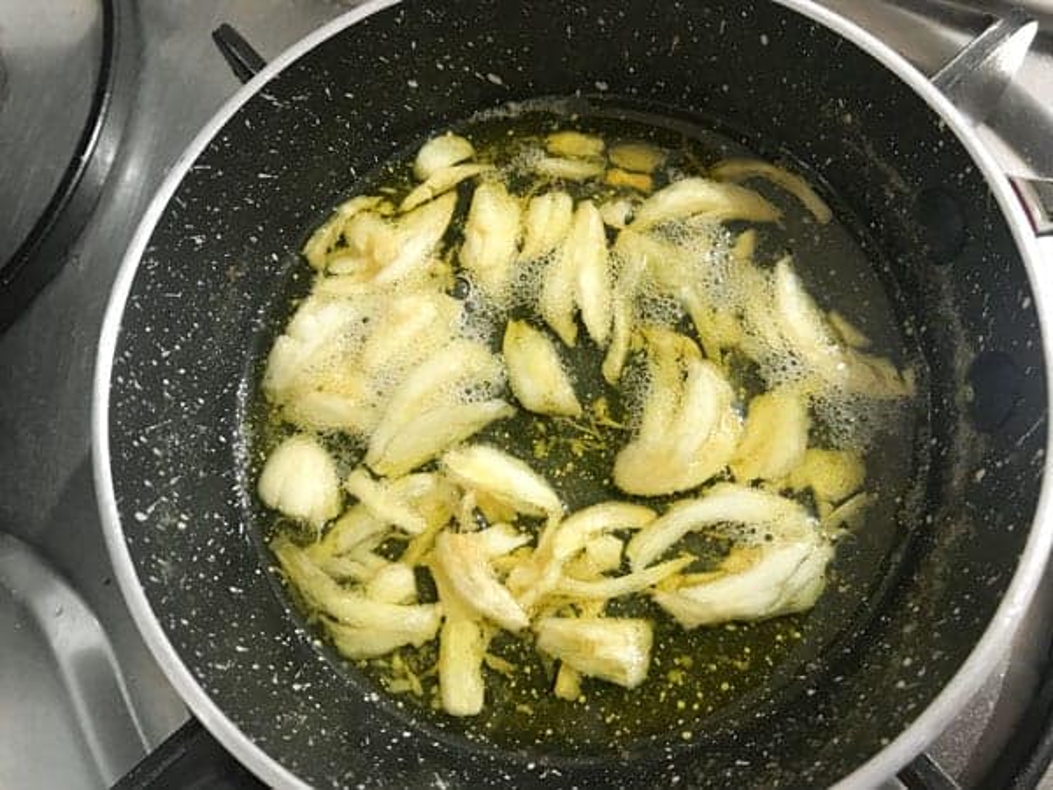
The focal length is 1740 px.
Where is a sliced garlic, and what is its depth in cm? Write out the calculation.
Location: (725, 513)
Opposite edges: (629, 541), (801, 506)
Size in pixels = √((801 − 629)² + (541 − 506)²) = 176 px
True size ≈ 3.2 cm
Distance = focal length × true size ÷ size in pixels = 1740 × 3.2 ÷ 176 = 31.6 cm
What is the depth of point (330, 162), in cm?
34.4
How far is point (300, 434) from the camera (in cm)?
33.6
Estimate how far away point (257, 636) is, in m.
0.325
